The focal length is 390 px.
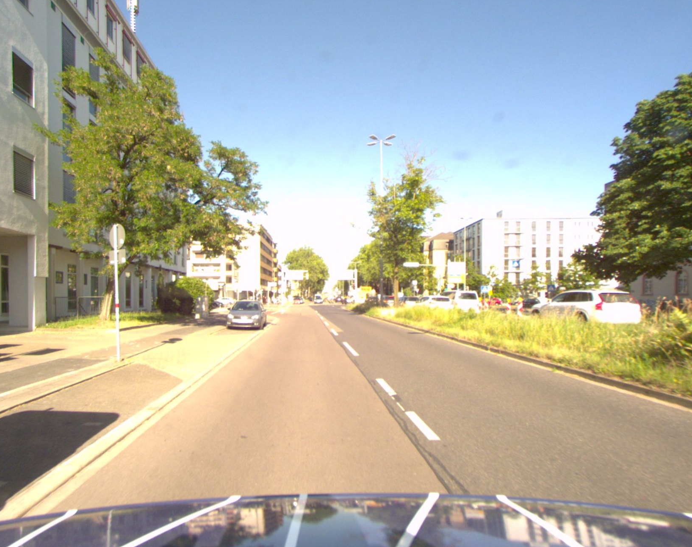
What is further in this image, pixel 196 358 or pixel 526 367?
pixel 196 358

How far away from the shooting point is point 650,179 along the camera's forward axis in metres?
29.7

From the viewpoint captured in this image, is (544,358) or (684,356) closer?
(684,356)

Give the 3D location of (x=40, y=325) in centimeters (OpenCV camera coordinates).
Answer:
(-1247, 209, 1417)

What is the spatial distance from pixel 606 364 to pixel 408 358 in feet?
13.8

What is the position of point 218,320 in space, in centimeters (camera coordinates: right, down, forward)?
(-881, 319, 2509)

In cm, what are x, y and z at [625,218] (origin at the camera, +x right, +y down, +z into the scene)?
(1946, -371, 3023)

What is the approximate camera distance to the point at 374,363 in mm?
9440

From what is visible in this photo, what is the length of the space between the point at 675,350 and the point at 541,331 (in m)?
4.15

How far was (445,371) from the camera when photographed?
28.1ft

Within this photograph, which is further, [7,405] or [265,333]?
[265,333]

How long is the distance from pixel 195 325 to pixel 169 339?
691cm

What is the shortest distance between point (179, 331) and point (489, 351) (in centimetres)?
1289

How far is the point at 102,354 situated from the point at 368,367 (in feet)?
24.0

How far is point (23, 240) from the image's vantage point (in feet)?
47.2

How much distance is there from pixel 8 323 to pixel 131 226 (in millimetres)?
34300

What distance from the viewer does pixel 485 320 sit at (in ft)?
45.9

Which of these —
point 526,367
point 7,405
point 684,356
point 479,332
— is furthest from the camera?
point 479,332

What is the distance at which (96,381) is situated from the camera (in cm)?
678

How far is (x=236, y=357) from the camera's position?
10.8 metres

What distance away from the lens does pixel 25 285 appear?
46.9 feet

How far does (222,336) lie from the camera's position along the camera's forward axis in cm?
1579

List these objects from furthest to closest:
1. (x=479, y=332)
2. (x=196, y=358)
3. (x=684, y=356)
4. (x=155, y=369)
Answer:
1. (x=479, y=332)
2. (x=196, y=358)
3. (x=155, y=369)
4. (x=684, y=356)
